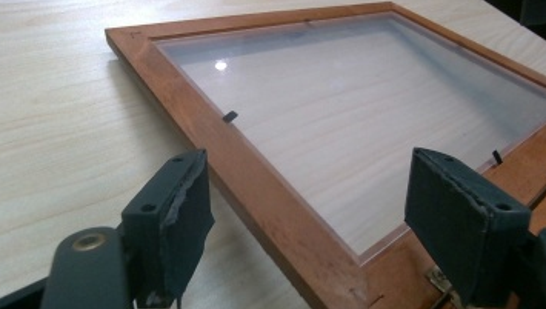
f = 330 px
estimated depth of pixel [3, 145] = 14 centimeters
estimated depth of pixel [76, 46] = 19 centimeters
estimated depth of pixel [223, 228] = 14 centimeters
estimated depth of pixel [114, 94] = 17 centimeters
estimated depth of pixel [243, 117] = 18 centimeters
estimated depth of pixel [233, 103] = 18 centimeters
